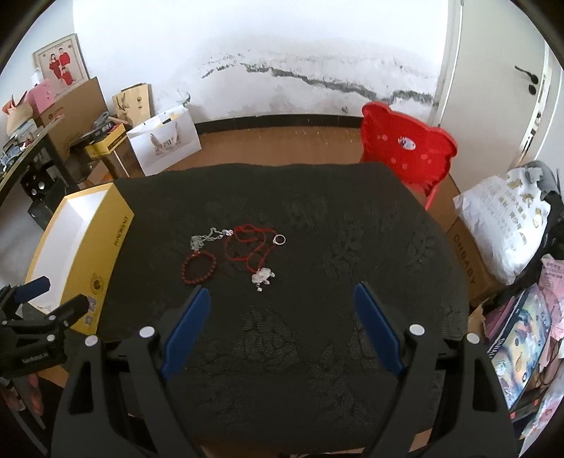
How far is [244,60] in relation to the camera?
110.6 centimetres

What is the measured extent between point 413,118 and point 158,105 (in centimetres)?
175.2

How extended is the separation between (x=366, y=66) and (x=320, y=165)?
1.249 meters

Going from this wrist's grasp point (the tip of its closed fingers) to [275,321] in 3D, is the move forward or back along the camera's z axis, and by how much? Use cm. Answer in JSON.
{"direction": "forward", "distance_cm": 16.3}

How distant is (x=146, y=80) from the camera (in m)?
1.103

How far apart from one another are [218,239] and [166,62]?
1.571 m

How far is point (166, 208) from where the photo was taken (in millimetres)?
439

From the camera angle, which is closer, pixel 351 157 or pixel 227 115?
pixel 351 157

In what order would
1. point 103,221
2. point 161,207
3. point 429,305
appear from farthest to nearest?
point 161,207, point 103,221, point 429,305

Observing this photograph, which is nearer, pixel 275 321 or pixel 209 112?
pixel 275 321

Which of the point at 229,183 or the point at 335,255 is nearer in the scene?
the point at 335,255

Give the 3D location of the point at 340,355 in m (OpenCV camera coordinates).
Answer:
(0.079, 0.173, 0.257)

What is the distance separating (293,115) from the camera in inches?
57.00

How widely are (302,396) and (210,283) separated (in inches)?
8.82

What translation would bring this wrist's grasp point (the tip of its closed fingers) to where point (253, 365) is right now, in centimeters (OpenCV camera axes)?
(-4.3, 14.9, 12.4)

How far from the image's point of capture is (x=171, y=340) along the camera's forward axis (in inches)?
2.64

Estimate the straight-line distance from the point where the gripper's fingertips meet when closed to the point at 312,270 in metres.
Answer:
0.217

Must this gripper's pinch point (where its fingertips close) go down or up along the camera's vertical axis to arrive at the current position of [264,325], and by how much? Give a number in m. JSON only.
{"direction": "down", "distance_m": 0.099}

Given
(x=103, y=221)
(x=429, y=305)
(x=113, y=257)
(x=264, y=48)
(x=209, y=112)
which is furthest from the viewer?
(x=209, y=112)

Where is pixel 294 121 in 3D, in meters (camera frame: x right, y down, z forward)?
(0.086, -0.830, 1.483)

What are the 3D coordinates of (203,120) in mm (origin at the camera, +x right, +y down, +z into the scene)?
(-636, -877, 1468)

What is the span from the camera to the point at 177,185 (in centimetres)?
48.4

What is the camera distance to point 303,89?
1.289m

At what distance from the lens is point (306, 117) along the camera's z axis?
1.455 m

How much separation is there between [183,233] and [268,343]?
0.263 meters

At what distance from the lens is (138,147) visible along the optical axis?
3.446 ft

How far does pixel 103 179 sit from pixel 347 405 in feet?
5.338
